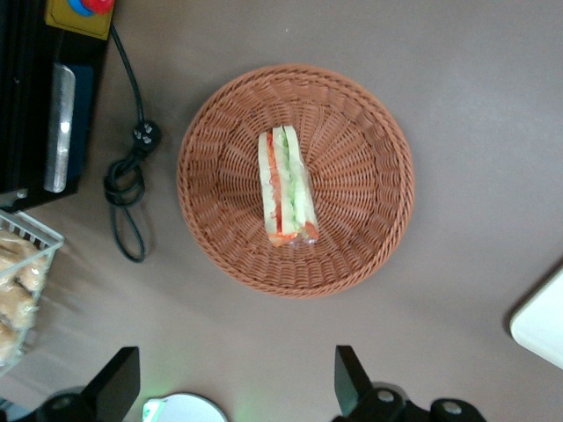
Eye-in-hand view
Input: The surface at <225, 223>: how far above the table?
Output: 1.7 centimeters
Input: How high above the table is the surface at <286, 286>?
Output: 5.0 centimeters
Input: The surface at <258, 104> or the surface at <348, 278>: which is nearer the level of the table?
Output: the surface at <258, 104>
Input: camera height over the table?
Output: 45.7 centimeters
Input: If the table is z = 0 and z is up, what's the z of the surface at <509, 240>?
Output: 0.0 centimeters
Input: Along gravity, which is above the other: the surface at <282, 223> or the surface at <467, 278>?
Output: the surface at <282, 223>
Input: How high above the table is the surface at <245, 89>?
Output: 4.7 centimeters
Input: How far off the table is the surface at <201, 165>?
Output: 3.2 centimeters
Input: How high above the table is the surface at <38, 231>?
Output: 1.6 centimeters
